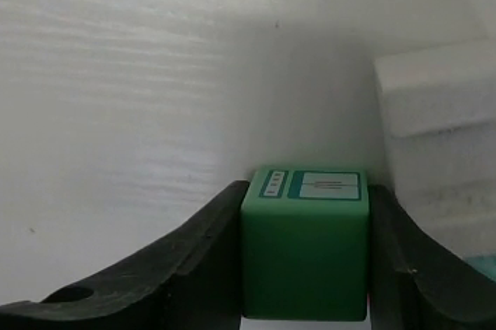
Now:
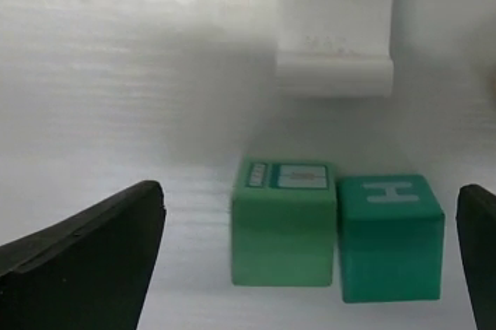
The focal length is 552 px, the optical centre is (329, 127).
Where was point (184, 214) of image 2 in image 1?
hidden
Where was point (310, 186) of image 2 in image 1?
moved
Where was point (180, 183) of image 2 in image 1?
hidden
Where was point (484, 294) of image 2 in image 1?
on the gripper
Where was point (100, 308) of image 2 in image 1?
on the gripper
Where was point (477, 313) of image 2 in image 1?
on the gripper
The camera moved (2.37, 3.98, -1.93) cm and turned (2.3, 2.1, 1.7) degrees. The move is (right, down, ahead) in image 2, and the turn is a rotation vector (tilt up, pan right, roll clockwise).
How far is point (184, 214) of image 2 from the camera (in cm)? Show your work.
In image 1: hidden, so can't triangulate
Depth by eye ≈ 18.2 cm
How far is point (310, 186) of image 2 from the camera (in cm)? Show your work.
In image 1: it moved, so can't triangulate
Depth by eye ≈ 15.9 cm
